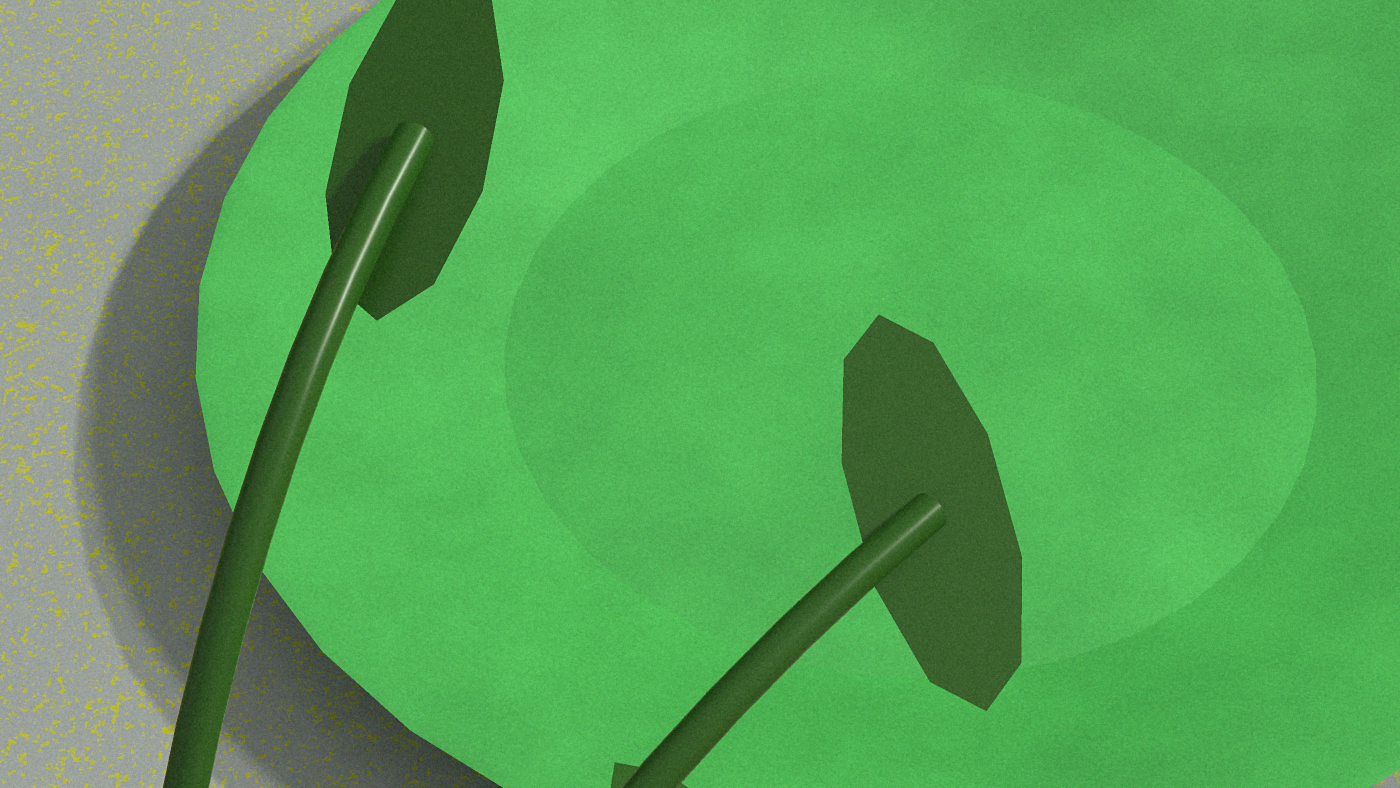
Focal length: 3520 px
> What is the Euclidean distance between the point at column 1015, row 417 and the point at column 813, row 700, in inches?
3.1 in
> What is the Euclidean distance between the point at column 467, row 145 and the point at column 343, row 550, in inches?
12.1 in
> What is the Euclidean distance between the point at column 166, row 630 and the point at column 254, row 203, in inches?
3.6 in
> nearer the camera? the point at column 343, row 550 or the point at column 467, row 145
the point at column 467, row 145
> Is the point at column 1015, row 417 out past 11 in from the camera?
yes
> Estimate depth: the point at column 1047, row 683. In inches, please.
24.3 in
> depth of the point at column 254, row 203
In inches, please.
26.7 in
